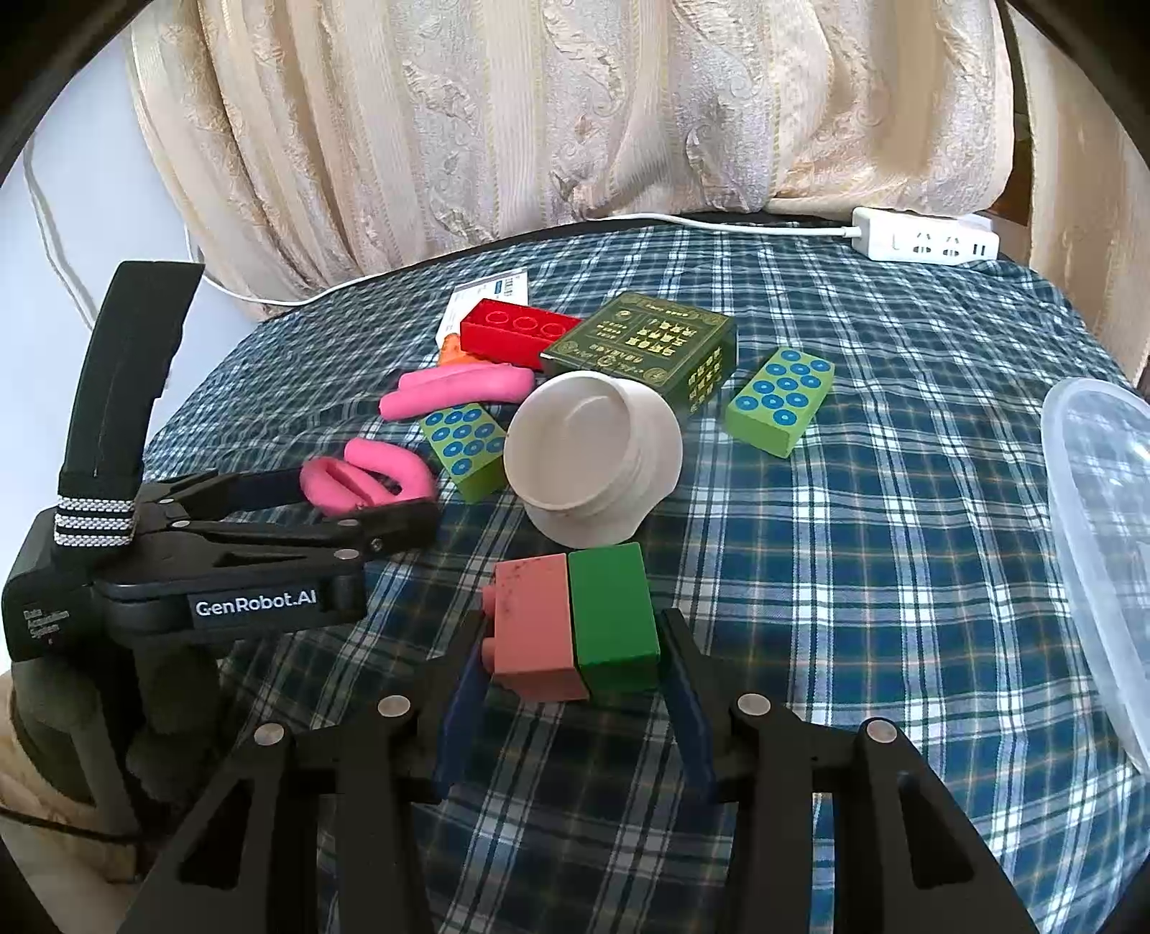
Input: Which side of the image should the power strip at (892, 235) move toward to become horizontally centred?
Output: left
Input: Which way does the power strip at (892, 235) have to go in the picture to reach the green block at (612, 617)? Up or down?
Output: down
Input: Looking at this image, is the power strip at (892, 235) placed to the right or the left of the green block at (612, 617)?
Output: right
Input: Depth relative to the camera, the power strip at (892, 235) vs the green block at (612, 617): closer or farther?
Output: farther
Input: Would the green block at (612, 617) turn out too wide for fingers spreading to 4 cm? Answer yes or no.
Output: no
